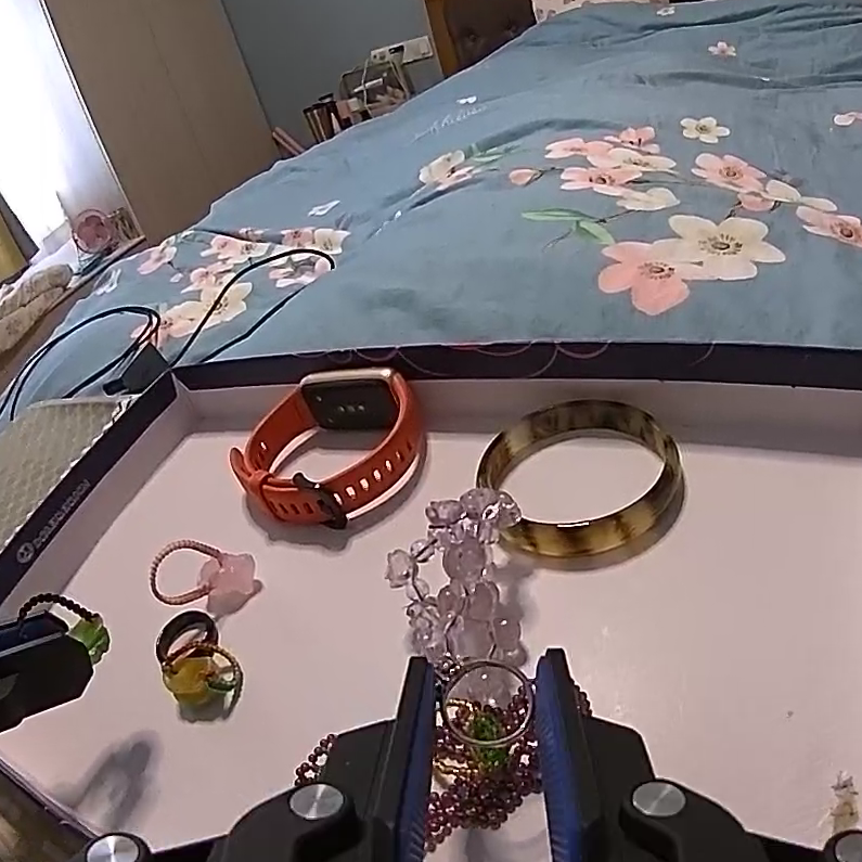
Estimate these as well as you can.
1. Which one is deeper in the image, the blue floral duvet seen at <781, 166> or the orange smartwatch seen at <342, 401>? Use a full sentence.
Ranking the orange smartwatch seen at <342, 401> and the blue floral duvet seen at <781, 166> by depth, the farther comes out as the blue floral duvet.
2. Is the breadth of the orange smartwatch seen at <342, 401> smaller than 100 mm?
Yes.
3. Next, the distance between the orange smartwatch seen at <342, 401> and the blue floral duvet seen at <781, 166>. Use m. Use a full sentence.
The distance separating the orange smartwatch seen at <342, 401> and the blue floral duvet seen at <781, 166> is roughly 0.613 m.
